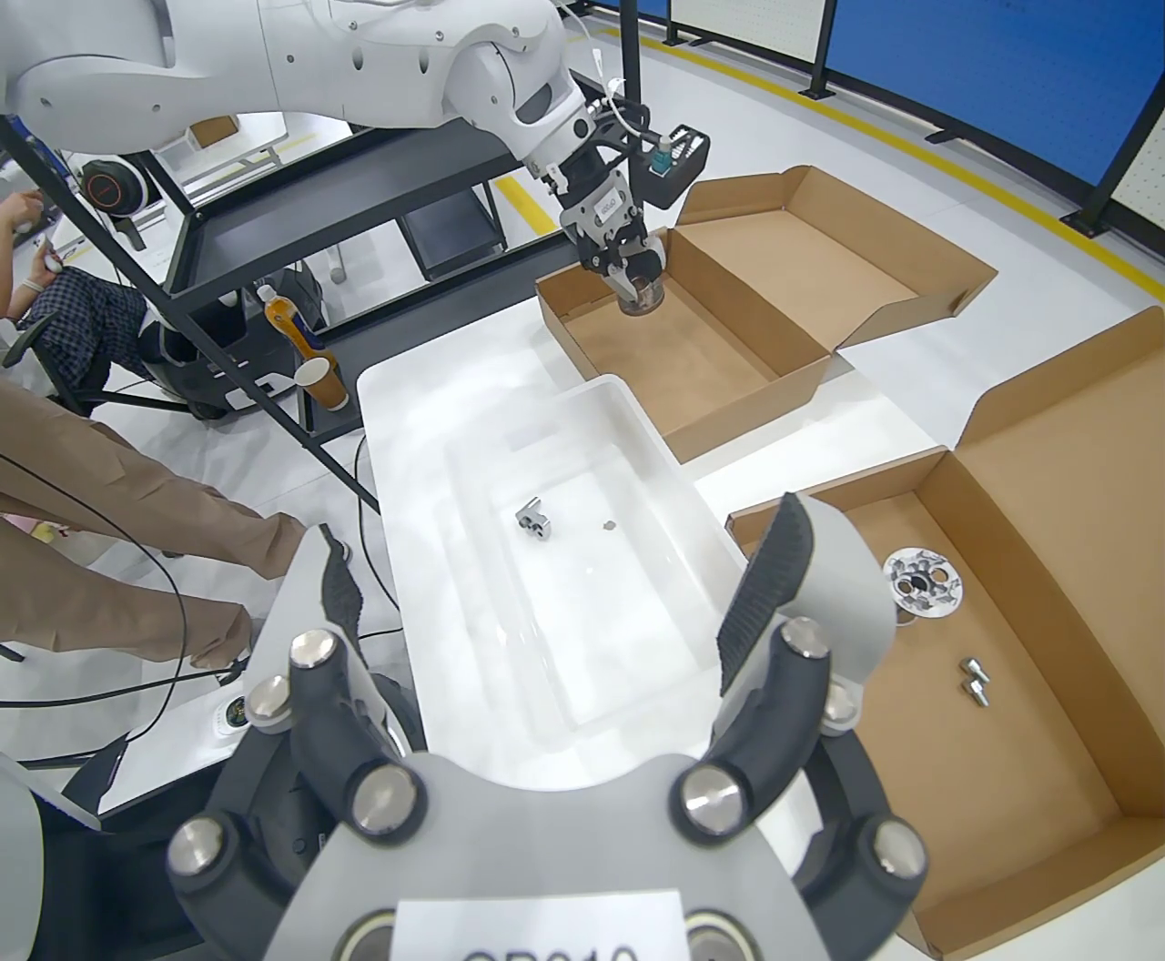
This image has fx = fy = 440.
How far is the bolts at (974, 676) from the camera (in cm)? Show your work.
Real size ≈ 3.6 cm
Opposite edges: (973, 657), (977, 704)
Apparent size = √((977 - 973)² + (704 - 657)²) = 47 px
Distance from the camera = focal length × real size / apparent size = 440 × 3.6 / 47 = 33.7 cm
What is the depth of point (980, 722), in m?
0.32
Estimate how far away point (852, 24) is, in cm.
161.2
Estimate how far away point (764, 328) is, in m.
0.51
